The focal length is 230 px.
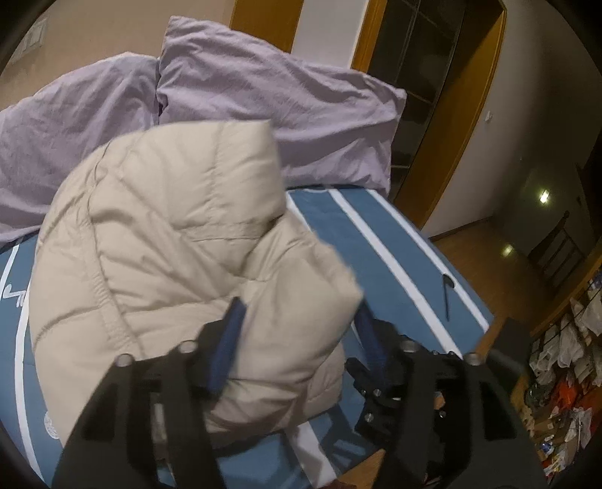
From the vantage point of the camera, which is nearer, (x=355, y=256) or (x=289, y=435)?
(x=289, y=435)

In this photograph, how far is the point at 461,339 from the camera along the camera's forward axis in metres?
0.290

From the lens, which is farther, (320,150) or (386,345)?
(320,150)

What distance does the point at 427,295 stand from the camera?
34.8cm

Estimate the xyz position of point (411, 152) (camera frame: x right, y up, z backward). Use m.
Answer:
(0.770, 0.645, -1.368)

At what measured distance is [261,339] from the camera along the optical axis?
0.097 meters

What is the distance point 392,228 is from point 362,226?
0.075 m

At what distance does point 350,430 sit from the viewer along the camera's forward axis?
18.3 cm

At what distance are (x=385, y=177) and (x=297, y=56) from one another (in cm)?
41.8

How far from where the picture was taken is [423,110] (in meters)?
1.110

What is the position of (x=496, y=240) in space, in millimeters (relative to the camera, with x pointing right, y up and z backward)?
(2781, 73, -2398)

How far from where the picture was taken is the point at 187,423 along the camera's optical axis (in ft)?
0.135

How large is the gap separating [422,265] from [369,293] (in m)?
0.157

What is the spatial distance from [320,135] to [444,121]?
3.930 ft

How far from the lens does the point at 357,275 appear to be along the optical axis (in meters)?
0.349

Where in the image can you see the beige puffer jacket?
[169, 240]

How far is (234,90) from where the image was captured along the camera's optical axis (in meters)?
0.338

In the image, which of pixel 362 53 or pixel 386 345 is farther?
pixel 362 53
